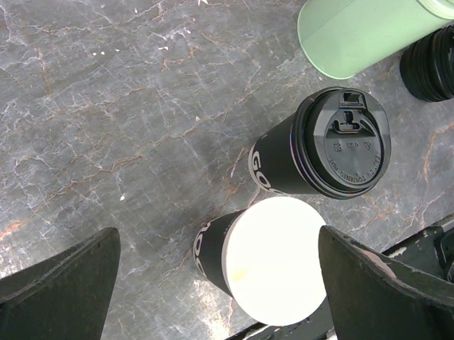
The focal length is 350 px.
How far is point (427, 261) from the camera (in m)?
0.453
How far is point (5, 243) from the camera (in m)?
0.267
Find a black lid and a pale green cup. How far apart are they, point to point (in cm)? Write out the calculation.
Black lid: at (346, 129), depth ≈ 26.3 cm
Pale green cup: at (354, 31), depth ≈ 34.2 cm
Gap across the image ≈ 11.8 cm
Depth gap = 34.2 − 26.3 = 7.9 cm
Distance = √(gap across the image² + depth gap²) = √(11.8² + 7.9²) = 14.2 cm
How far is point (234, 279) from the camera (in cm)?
22.3
